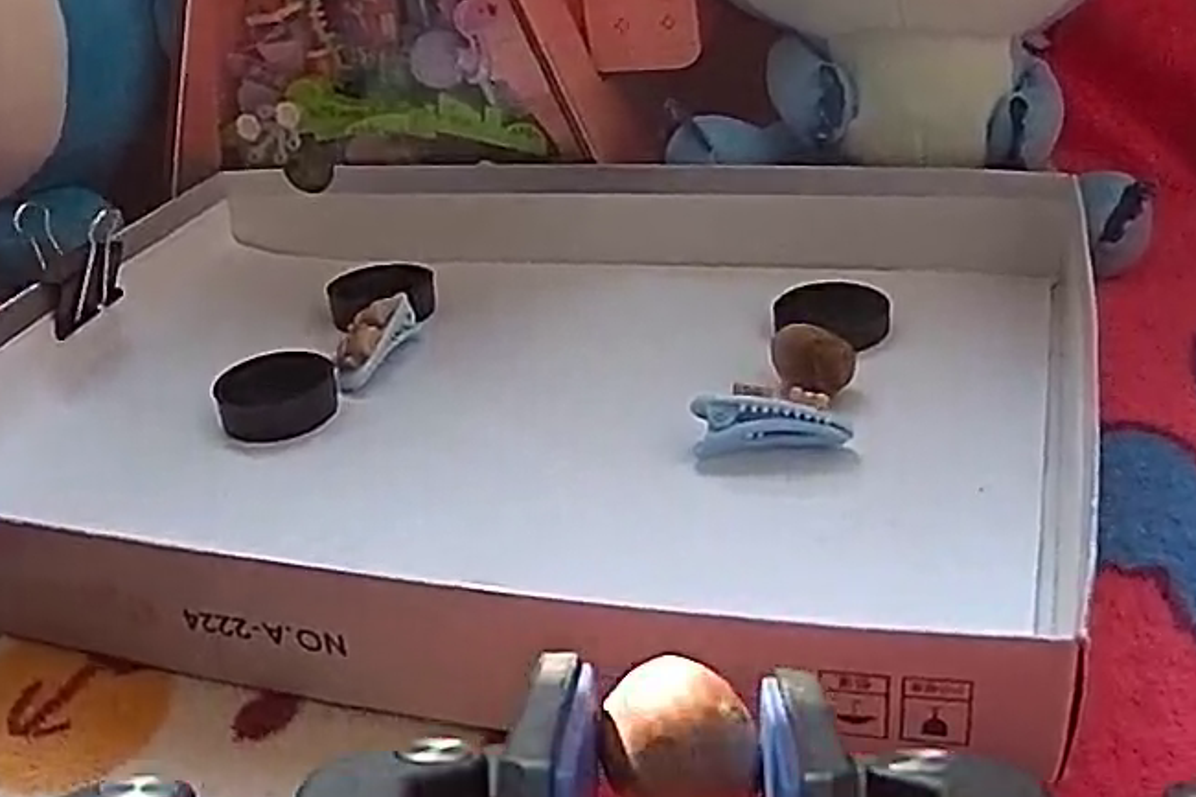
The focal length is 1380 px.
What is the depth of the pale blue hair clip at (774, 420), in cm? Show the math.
Actual size ~ 3.3 cm
Endpoints: (703, 426), (840, 416)
Size in pixels = sqrt((840 - 703)**2 + (426 - 416)**2) = 137 px
Distance = focal length * actual size / size in pixels = 1380 * 3.3 / 137 = 33.2 cm
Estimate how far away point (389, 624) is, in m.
0.244
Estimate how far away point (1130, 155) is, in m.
0.489
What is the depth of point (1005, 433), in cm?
33.5
